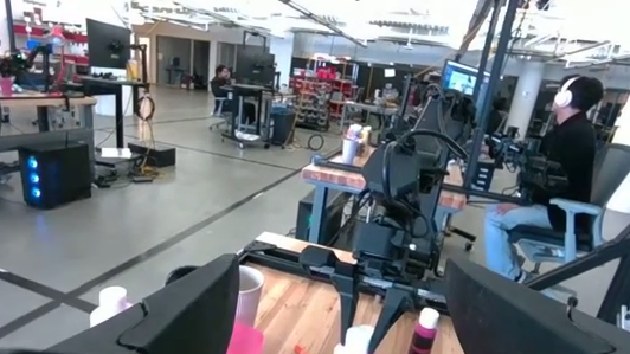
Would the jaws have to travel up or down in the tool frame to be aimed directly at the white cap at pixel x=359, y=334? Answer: down
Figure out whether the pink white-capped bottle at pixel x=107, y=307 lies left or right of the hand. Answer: left
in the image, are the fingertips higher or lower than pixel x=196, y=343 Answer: higher
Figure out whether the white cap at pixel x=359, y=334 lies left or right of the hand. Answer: right
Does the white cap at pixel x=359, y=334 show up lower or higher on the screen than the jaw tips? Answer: lower
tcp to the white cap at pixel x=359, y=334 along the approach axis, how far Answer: around 10.2 inches
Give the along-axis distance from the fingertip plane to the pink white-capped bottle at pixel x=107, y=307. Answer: around 10.5 inches
